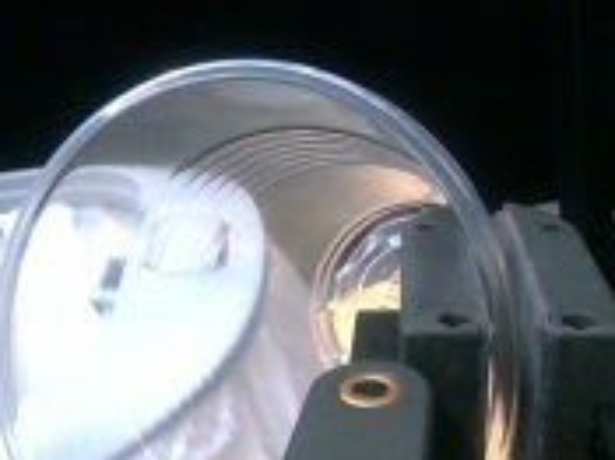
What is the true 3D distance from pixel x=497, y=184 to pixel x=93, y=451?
1.52 m
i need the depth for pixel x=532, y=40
1.46 m
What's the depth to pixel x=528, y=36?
1.45 m
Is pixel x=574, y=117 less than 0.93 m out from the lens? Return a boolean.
false
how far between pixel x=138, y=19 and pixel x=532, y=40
0.74 m
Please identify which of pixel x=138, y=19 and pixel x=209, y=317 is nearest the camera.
pixel x=209, y=317
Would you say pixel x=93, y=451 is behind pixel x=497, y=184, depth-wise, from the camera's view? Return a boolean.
false
